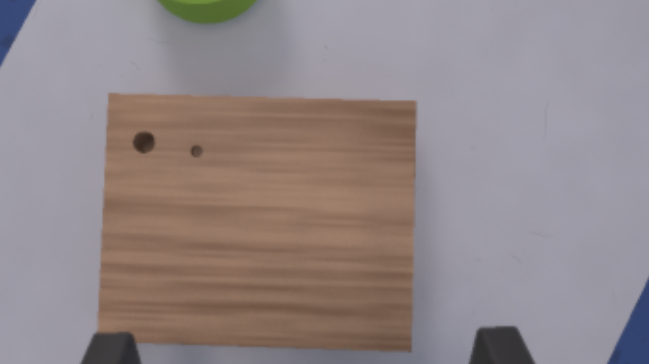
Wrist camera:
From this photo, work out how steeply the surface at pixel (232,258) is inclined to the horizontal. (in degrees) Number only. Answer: 0
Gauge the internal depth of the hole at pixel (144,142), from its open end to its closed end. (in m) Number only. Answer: 0.011
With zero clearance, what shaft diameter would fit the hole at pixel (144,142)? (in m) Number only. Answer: 0.008
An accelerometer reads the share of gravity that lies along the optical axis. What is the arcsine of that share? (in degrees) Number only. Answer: 85
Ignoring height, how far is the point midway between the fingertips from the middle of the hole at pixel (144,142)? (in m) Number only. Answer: 0.086
